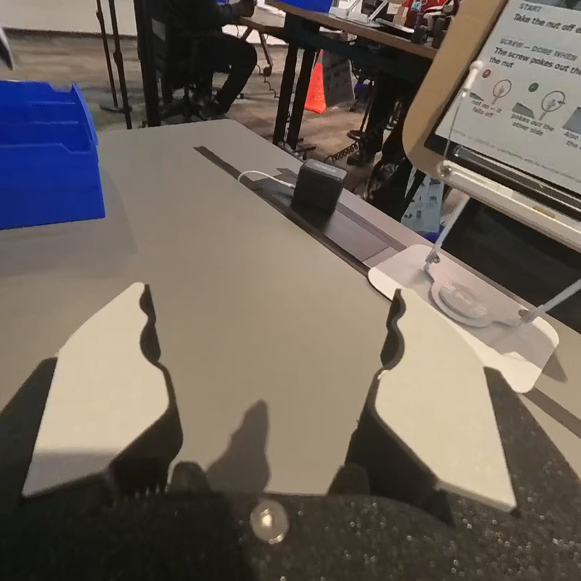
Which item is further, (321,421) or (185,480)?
(321,421)

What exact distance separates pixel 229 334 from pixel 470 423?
11.00 inches

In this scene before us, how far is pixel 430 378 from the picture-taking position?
0.268 feet

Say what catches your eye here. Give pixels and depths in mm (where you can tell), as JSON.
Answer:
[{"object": "white cable", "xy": [264, 174]}, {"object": "white stand", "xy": [464, 294], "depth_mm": 442}, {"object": "bare table", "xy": [262, 254], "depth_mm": 434}]

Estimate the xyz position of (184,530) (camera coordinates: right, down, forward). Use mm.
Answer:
(-16, 37, 45)

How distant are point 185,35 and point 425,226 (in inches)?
68.65

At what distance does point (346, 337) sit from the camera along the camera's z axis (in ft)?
1.18

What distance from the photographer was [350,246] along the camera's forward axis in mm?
491

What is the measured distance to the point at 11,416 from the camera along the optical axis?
6.4 cm

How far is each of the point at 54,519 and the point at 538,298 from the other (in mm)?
1183

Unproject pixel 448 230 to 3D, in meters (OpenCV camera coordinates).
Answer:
(0.205, -0.078, 0.430)

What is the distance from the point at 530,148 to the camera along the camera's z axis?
304 mm

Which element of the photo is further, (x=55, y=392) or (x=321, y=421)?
(x=321, y=421)

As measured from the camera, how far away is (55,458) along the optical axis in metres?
0.06

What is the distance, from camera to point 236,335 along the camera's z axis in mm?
329

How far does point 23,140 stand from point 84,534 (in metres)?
0.62

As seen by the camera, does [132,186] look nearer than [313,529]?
No

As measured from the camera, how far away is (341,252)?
18.68 inches
